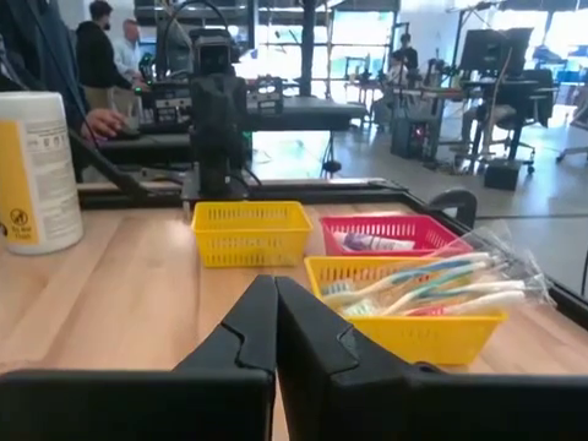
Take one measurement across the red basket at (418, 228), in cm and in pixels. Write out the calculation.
Real span ≈ 15.8 cm
Edges: (324, 235), (455, 235)
Apparent span = 455 − 324 = 131 px
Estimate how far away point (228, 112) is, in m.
0.514
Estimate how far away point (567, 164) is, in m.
4.639
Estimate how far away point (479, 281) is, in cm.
36.4
